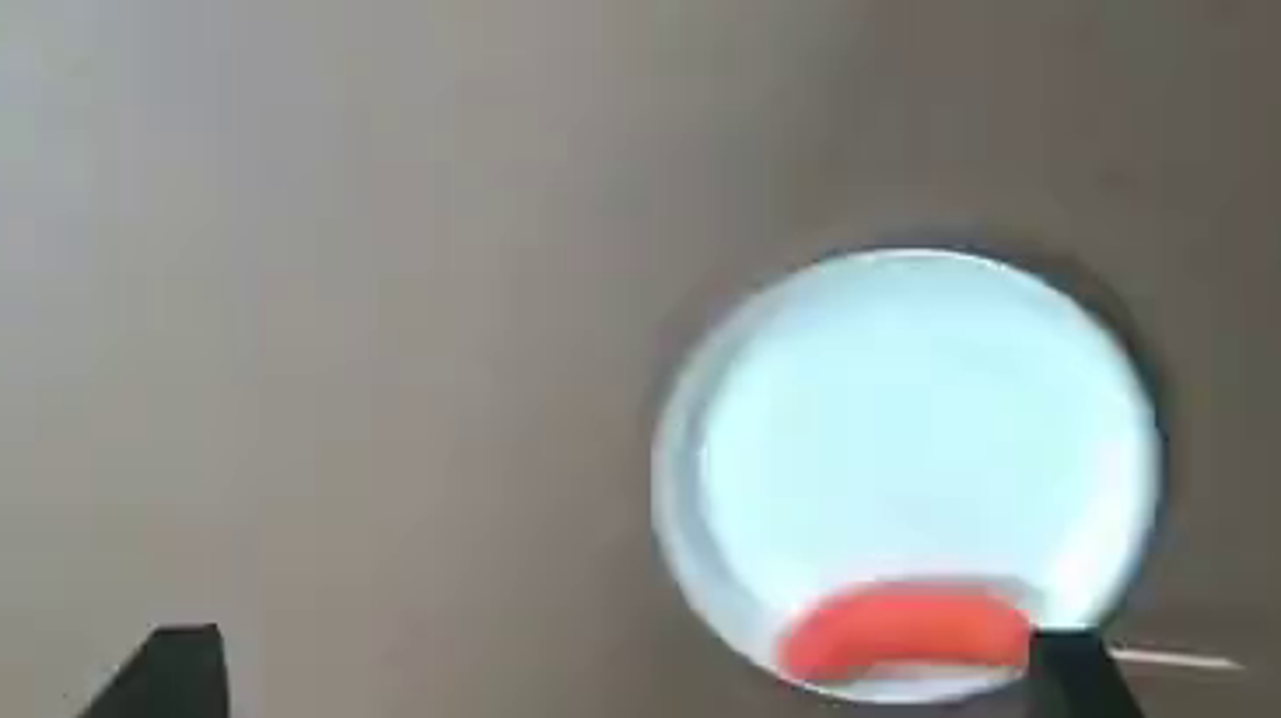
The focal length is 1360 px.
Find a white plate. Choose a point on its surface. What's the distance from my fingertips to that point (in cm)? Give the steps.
Where the fingertips would meet: at (637, 642), depth ≈ 15.6 cm
White plate: at (904, 415), depth ≈ 51.6 cm
Forward = object depth − fingertip depth = 51.6 − 15.6 = 36.0 cm
Right of the fingertips ≈ 8.2 cm
Down from the fingertips ≈ 4.0 cm
Straight-line distance = √(forward² + right² + down²) = √(36.0² + 8.2² + 4.0²) = 37.1 cm
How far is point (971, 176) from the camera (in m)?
0.502
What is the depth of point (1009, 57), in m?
0.493
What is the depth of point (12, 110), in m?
0.493
